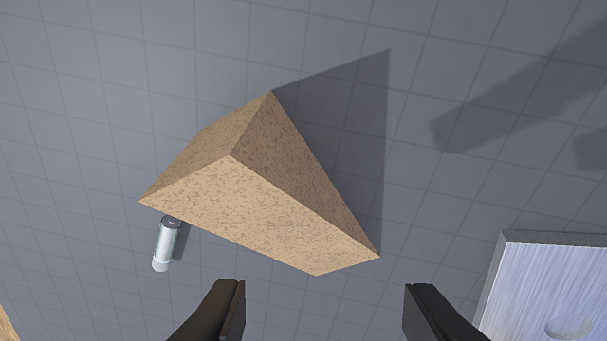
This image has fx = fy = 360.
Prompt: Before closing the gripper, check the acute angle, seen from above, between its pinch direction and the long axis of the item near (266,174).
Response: 57°

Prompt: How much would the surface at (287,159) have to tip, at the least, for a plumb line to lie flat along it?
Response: 0°

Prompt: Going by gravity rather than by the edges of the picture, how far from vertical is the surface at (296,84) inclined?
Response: 90°

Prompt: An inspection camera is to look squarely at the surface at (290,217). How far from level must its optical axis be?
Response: 63°

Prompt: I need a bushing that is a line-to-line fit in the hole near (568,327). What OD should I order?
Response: 29 mm

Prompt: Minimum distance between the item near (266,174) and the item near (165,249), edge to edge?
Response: 58 mm

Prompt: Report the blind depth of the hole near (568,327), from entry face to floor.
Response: 4 mm

